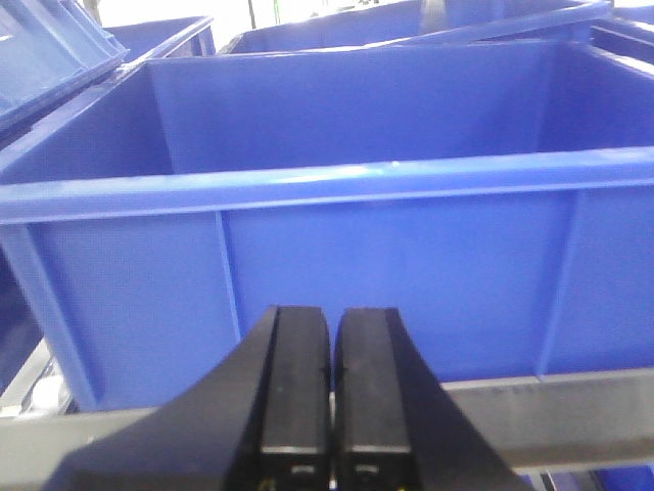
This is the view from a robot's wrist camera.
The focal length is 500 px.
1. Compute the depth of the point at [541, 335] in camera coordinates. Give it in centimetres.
roughly 32.1 centimetres
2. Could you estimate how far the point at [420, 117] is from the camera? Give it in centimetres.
roughly 56.8 centimetres
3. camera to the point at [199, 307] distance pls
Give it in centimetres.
roughly 30.1 centimetres
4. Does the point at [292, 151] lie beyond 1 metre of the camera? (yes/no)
no
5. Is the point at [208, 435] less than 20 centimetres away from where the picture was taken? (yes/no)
yes
